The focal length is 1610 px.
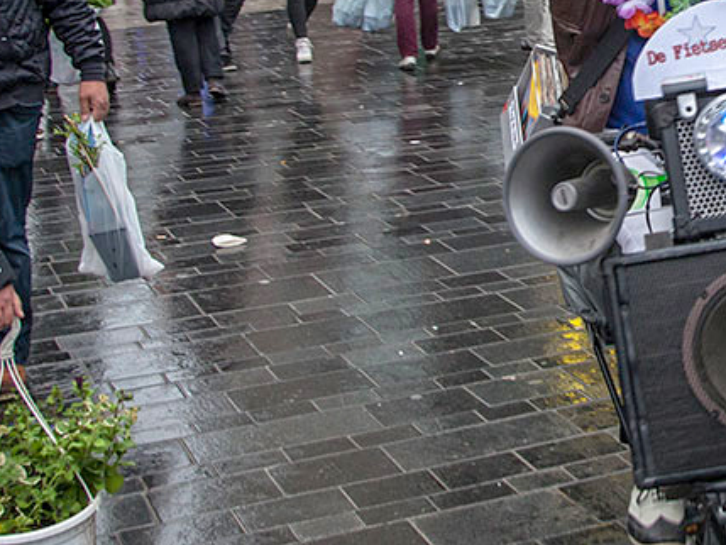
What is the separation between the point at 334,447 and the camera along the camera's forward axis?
5266 mm

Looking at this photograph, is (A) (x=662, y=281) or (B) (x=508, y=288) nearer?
(A) (x=662, y=281)

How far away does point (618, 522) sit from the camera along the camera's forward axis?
4.51 meters

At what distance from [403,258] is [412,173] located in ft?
6.16

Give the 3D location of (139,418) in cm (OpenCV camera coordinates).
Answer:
(-74, 49, 567)

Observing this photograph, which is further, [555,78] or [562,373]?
[562,373]

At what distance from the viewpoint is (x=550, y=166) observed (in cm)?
329

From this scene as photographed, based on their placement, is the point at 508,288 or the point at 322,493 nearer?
the point at 322,493

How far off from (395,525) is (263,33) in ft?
39.5

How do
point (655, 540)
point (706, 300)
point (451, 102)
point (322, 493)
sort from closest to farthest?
point (706, 300), point (655, 540), point (322, 493), point (451, 102)

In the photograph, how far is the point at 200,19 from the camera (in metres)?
11.3

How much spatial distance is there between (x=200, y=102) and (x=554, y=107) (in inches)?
308

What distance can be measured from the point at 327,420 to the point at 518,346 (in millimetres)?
955

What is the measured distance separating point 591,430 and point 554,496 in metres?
0.55

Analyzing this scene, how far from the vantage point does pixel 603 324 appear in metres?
3.71

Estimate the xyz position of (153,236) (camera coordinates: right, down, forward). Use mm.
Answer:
(-1015, -186, 8175)

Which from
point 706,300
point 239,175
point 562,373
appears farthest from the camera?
point 239,175

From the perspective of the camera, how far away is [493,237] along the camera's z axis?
304 inches

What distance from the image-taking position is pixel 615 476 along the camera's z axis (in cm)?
483

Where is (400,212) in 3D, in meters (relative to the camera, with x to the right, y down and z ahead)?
(0.19, -0.31, 8.34)

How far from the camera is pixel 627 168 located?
3.47 metres

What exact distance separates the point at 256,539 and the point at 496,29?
11.3m

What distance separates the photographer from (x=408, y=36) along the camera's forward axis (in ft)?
41.7
